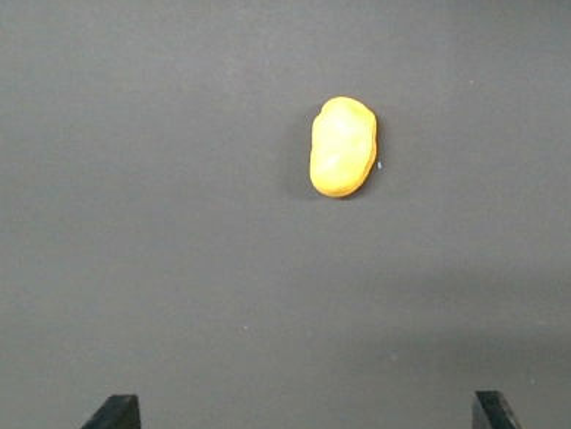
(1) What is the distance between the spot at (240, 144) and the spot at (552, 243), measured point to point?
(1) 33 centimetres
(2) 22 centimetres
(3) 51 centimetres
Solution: 1
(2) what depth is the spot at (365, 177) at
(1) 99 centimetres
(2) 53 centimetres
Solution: 2
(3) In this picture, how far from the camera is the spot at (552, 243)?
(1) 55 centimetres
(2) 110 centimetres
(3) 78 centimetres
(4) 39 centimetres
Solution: 1
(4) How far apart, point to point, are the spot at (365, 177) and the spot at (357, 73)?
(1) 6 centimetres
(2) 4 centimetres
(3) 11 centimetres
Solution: 3
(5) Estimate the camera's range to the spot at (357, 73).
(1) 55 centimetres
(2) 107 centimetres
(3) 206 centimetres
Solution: 1
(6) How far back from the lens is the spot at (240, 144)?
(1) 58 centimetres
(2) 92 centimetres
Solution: 1
